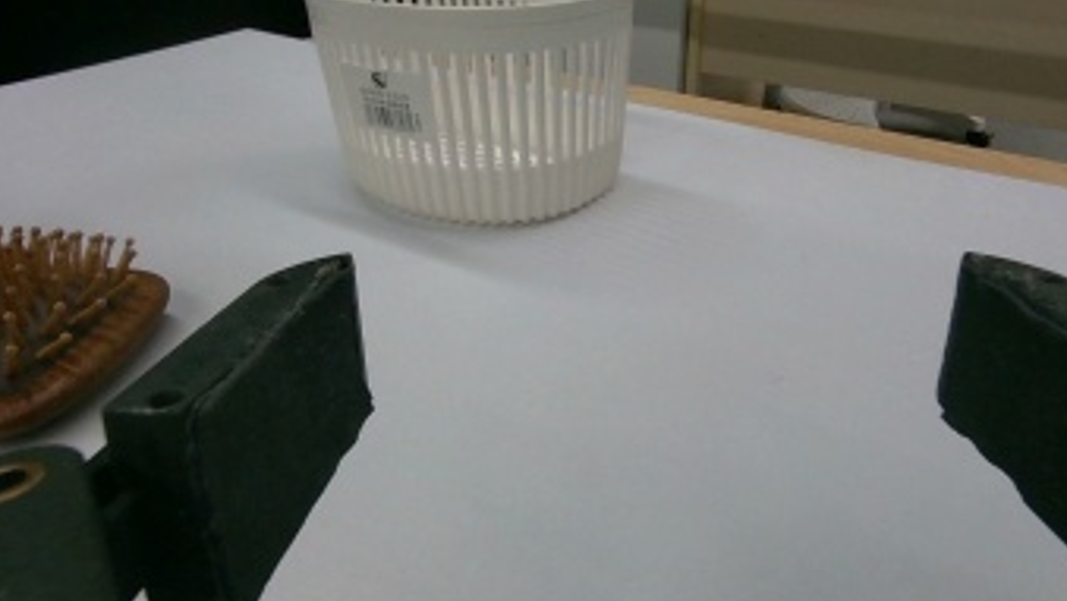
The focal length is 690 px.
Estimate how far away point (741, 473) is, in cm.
19.4
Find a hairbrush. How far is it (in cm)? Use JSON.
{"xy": [23, 322], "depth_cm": 21.1}
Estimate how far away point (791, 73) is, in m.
1.451
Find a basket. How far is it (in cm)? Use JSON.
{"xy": [470, 86], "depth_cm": 28.1}
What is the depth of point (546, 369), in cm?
23.3
